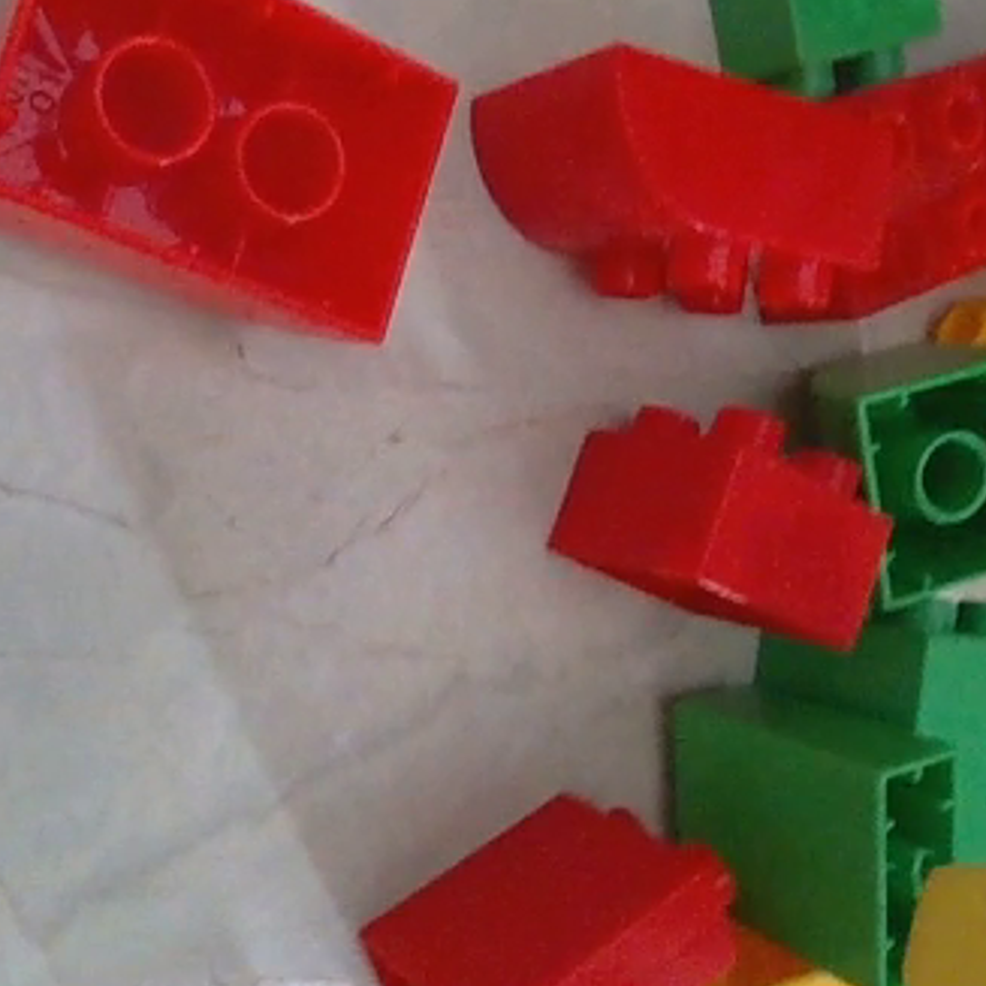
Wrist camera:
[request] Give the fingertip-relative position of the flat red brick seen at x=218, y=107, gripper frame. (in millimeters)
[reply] Left: 16 mm, up: 53 mm, forward: 64 mm.
